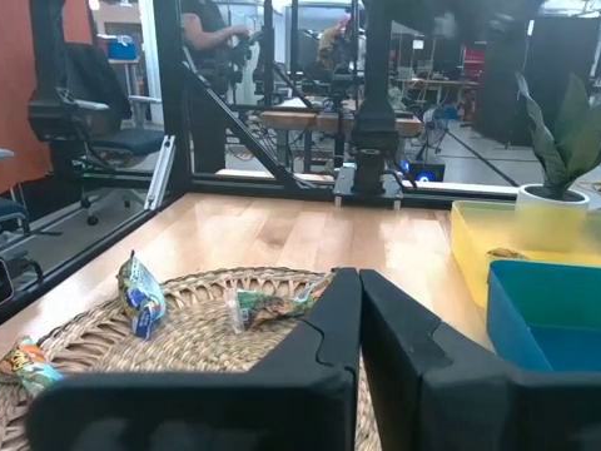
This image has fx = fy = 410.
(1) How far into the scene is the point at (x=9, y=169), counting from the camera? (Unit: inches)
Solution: 93.4 in
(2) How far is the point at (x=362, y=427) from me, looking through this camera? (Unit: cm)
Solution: 28.0 cm
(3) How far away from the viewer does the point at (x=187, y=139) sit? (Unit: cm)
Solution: 77.2 cm
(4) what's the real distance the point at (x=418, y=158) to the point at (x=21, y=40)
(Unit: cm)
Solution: 258.1 cm
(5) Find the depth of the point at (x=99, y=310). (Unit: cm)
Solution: 41.8 cm
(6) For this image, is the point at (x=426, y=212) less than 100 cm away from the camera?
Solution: yes
